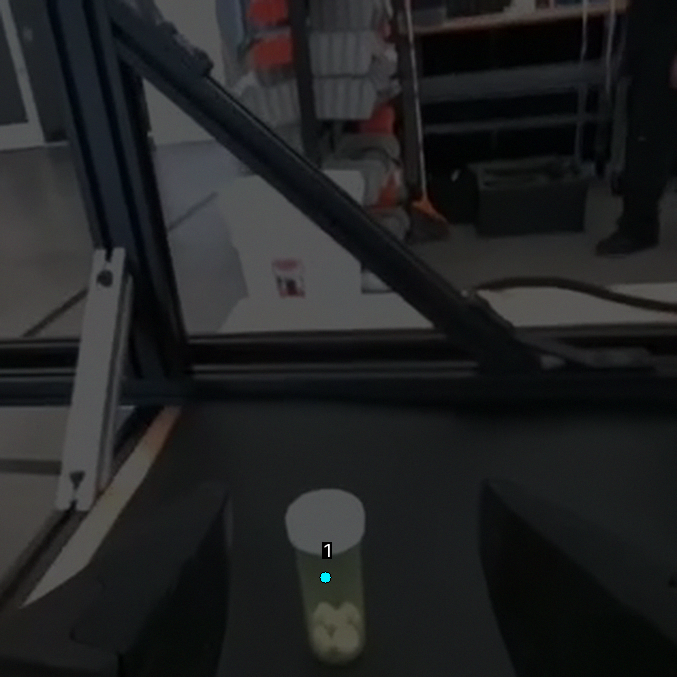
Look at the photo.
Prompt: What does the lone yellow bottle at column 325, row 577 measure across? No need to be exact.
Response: roughly 2 cm

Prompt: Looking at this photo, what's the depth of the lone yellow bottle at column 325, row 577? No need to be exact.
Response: roughly 24 cm

